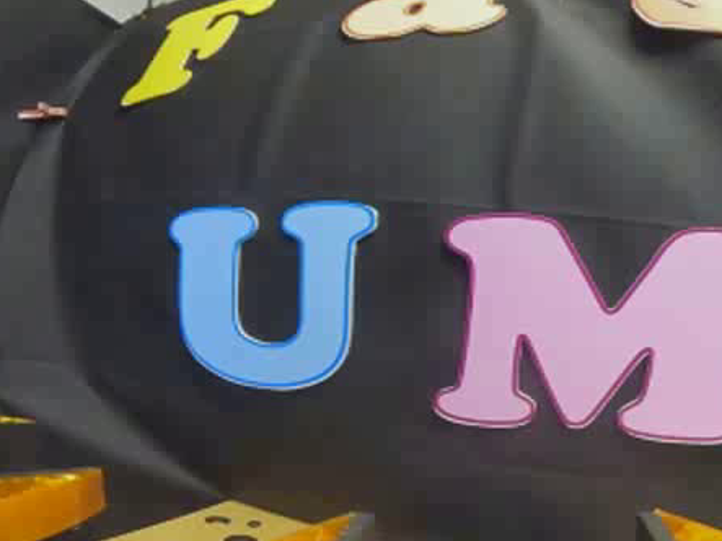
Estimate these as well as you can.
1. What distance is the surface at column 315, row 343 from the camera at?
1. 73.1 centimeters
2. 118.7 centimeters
1. 73.1 centimeters
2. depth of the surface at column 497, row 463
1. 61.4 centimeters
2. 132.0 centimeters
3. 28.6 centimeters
1. 61.4 centimeters
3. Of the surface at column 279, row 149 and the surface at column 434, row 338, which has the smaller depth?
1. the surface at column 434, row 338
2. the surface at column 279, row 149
1. the surface at column 434, row 338
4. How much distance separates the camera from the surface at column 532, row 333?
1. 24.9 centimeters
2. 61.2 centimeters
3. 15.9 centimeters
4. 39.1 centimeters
2. 61.2 centimeters
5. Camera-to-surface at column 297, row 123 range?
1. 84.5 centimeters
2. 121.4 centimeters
1. 84.5 centimeters
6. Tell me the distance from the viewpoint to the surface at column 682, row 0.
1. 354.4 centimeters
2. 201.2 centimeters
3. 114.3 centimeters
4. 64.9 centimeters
4. 64.9 centimeters
